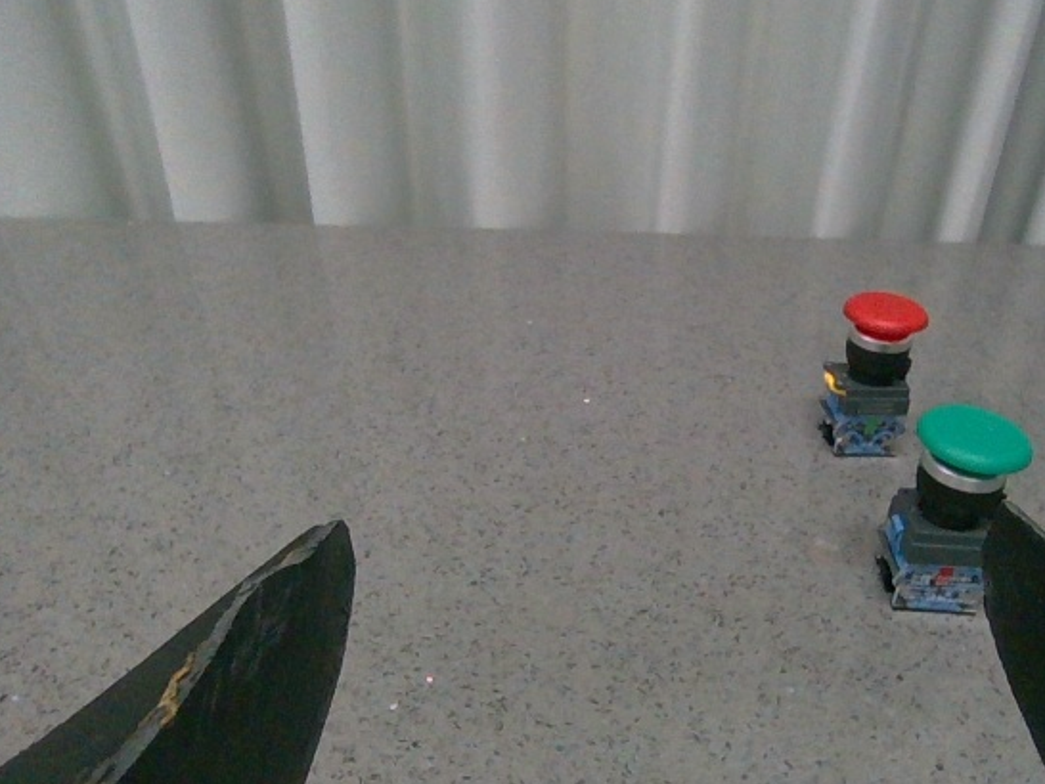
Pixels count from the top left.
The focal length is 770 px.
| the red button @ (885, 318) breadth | 4 cm |
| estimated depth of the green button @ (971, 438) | 26 cm |
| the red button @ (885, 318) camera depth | 34 cm |
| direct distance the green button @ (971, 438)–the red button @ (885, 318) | 10 cm |
